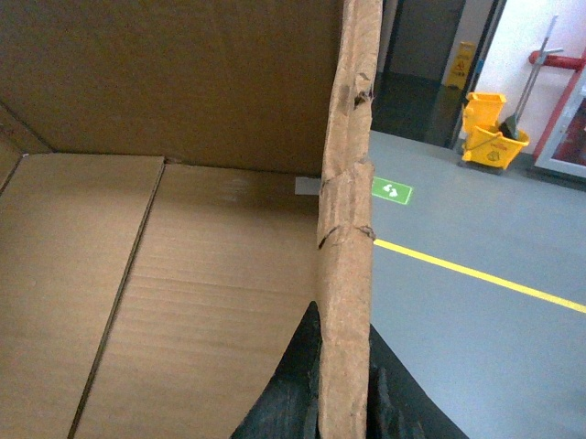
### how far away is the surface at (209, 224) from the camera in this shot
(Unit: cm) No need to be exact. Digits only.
29

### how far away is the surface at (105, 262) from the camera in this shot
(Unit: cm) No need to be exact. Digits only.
28

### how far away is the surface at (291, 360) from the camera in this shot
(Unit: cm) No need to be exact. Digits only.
7

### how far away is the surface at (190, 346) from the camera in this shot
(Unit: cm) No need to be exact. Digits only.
25

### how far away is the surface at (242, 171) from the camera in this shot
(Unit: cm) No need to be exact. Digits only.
32

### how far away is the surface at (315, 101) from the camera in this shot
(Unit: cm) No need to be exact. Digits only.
23

